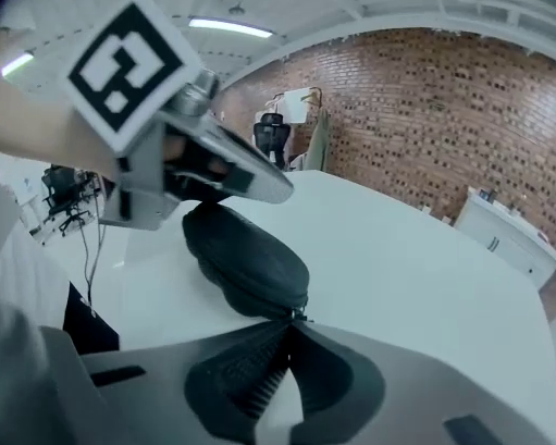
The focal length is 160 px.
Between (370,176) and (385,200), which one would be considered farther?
(370,176)

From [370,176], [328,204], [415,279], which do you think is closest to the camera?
[415,279]

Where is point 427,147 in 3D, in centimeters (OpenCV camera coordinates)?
(150.7, -82.4, 127.0)

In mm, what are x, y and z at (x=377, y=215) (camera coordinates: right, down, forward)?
(213, -18, 323)

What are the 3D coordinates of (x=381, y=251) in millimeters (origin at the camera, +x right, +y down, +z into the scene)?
(156, 42, 220)

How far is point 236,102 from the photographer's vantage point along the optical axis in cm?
424.5

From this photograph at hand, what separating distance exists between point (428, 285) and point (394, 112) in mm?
2143

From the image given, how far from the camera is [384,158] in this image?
1.698m

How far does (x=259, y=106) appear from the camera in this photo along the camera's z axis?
3402 millimetres

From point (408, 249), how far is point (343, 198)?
21.4 cm

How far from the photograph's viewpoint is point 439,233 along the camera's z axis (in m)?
0.265

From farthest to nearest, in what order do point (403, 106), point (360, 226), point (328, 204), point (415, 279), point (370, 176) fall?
point (370, 176), point (403, 106), point (328, 204), point (360, 226), point (415, 279)

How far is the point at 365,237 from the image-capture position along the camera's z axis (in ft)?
0.831

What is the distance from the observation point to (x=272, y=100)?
2.260 meters

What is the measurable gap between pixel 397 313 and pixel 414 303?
0.031m

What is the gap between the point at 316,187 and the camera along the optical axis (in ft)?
1.529

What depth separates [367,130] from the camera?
1.775m

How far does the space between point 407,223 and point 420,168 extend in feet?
5.732

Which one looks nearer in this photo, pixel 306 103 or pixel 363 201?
pixel 363 201

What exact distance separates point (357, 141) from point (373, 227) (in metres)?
2.139

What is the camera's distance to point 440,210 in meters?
1.291

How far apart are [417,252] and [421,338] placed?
0.157m
